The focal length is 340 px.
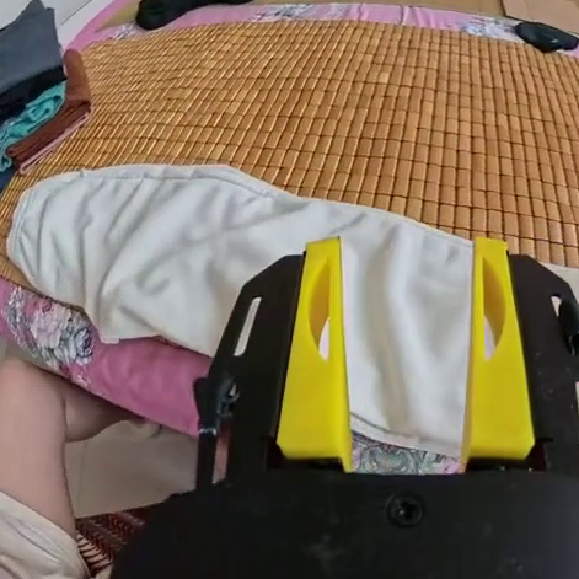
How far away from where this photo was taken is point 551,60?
0.507 meters

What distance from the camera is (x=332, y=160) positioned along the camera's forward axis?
52.4cm

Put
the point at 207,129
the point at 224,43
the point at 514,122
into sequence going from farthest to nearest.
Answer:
1. the point at 224,43
2. the point at 207,129
3. the point at 514,122

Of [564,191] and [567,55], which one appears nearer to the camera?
[564,191]

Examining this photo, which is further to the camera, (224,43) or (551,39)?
(224,43)

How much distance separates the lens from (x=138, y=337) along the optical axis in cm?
47.1

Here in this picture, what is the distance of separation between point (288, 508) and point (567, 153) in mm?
639

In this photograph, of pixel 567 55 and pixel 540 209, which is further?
pixel 567 55

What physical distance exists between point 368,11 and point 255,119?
48.8cm

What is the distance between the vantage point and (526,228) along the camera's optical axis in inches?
15.32

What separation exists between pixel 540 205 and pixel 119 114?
885mm

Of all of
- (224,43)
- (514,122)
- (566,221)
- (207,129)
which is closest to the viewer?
(566,221)

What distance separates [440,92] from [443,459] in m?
0.606

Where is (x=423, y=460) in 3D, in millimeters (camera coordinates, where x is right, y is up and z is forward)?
(139, -201, 354)

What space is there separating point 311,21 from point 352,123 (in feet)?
1.457

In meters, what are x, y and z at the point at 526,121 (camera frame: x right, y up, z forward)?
(0.408, 0.300, 0.459)

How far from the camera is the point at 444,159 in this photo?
0.471 meters

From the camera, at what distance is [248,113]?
2.017 feet

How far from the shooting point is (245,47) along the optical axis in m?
0.730

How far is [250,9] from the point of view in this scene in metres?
0.835

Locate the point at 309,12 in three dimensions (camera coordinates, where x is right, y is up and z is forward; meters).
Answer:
(-0.002, 0.736, 0.756)

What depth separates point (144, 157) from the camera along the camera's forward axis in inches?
24.83

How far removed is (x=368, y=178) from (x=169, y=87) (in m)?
0.554
